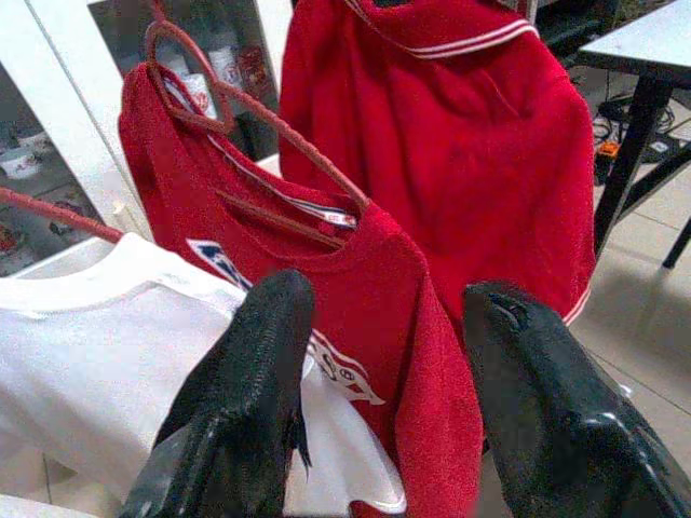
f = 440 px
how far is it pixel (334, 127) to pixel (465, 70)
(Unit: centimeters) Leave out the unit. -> 17
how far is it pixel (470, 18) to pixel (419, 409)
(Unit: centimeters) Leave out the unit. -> 28
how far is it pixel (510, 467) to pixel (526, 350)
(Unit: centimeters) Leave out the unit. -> 2
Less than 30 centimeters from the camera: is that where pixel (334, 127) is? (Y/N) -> N
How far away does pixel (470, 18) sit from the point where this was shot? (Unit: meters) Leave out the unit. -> 0.31
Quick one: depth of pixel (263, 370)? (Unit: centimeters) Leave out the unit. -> 7
